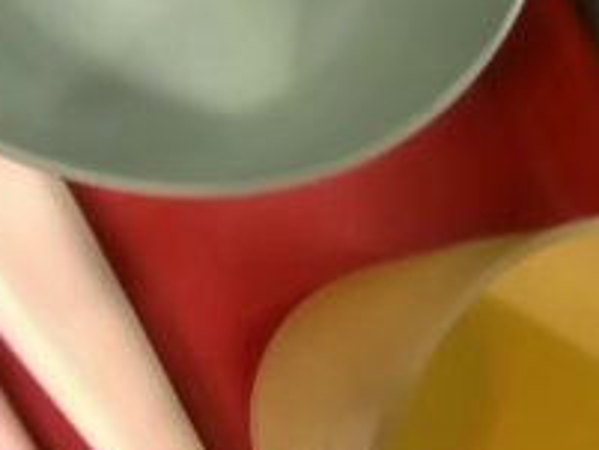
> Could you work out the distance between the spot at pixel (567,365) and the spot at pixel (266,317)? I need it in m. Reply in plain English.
I'd say 0.06 metres.
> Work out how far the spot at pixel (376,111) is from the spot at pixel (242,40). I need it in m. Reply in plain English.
Around 0.04 metres.
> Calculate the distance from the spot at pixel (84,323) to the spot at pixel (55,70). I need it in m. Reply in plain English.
I'd say 0.04 metres.
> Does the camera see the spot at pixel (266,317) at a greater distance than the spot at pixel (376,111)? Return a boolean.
true
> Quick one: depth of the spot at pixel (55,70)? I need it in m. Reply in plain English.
Somewhere near 0.17 metres.
